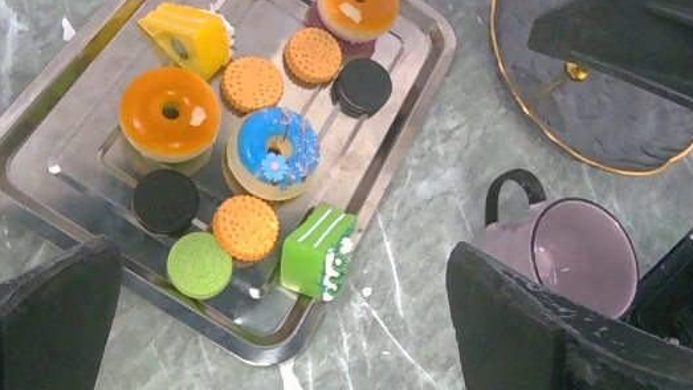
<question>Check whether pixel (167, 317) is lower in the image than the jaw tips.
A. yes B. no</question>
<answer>A</answer>
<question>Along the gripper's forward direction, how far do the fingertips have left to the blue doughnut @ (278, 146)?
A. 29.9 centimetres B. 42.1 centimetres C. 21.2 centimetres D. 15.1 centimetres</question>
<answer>C</answer>
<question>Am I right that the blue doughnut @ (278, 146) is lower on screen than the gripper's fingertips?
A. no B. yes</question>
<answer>A</answer>
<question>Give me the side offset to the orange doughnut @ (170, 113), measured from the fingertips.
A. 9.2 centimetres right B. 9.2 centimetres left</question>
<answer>B</answer>
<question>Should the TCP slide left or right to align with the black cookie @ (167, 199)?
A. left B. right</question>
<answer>A</answer>
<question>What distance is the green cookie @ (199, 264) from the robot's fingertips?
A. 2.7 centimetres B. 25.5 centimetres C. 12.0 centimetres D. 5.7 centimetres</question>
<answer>B</answer>
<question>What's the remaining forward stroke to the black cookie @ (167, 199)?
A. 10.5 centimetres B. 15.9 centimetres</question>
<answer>B</answer>
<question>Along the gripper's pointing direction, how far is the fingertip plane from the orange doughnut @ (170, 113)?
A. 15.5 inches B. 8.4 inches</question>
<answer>B</answer>
